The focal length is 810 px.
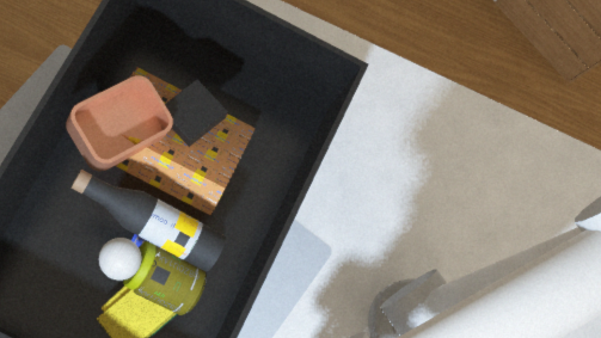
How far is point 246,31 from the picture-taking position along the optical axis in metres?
1.31

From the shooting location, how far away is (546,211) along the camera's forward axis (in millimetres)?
1497

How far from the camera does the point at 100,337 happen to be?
128.4cm

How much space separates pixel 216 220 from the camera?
1.37m

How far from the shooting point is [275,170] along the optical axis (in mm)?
1407

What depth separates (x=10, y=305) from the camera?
1266mm

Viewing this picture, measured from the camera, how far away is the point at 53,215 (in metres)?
1.31

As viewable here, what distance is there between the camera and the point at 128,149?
116.4 centimetres

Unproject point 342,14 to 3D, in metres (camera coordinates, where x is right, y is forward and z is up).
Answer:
(0.115, 2.261, 0.429)

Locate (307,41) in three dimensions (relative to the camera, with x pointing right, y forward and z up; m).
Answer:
(0.010, 1.249, 0.197)
